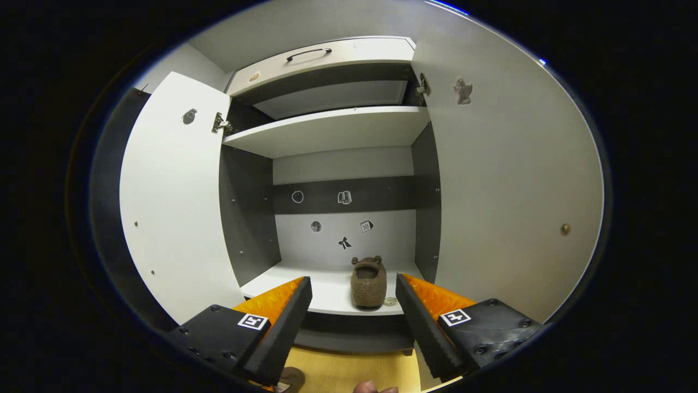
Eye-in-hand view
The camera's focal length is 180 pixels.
> Looking at this photo, what's the depth of the point at <312, 192>? Roughly is fine.
60 centimetres
> how far between the shelf at pixel <327, 292> and the point at <276, 226>
Roughly is fine.
36 centimetres
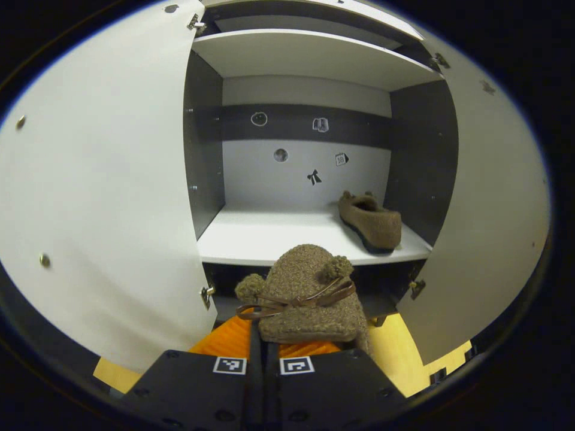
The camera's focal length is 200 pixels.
> Looking at this photo, what's the depth of the point at <240, 329>? Roughly is fine.
10 centimetres
> how far between the point at <214, 117> and the shelf at pixel <264, 239>
Roughly is fine.
35 centimetres
